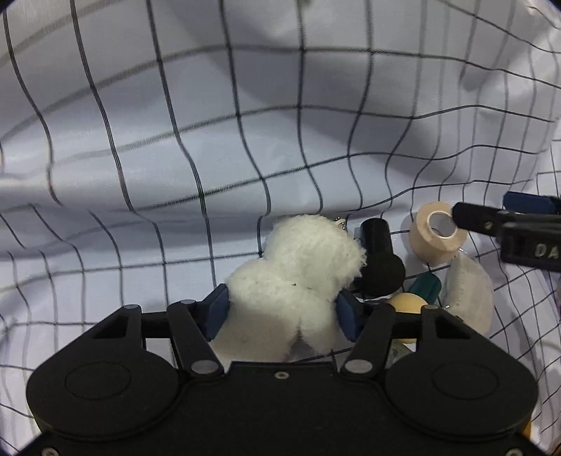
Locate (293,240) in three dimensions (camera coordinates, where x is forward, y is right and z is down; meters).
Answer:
(0.144, 0.006, 0.006)

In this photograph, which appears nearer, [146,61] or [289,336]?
[146,61]

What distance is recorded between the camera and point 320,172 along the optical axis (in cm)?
17.4

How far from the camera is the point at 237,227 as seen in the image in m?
0.174

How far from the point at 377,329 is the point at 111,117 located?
15.3cm

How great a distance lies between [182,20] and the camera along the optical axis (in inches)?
3.22

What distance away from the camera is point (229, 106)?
0.124 m

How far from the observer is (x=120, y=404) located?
1.55 inches

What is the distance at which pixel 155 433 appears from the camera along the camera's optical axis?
1.39 inches

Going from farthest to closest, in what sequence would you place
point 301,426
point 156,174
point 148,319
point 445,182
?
point 445,182, point 156,174, point 148,319, point 301,426

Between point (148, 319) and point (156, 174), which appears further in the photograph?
point (156, 174)

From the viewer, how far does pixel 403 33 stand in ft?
0.344

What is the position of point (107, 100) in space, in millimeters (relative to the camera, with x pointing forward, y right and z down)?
(97, -88, -64)

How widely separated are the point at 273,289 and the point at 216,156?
0.270ft

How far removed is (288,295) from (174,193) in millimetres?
84

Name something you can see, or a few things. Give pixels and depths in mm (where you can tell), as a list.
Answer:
- black grid (210, 147): 142 mm
- beige tape roll (434, 237)
- pale pouch (468, 291)

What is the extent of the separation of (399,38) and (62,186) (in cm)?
20.5

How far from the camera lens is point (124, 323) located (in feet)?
0.261
